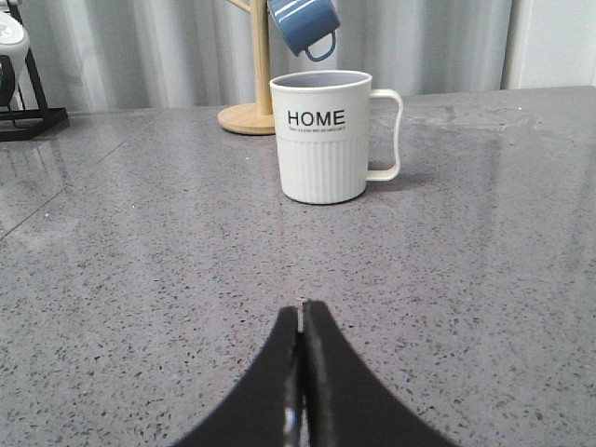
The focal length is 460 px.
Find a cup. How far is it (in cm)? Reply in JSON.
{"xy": [321, 140], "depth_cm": 36.1}
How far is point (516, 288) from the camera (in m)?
0.272
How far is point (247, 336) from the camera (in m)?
0.245
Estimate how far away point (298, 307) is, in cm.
26.5
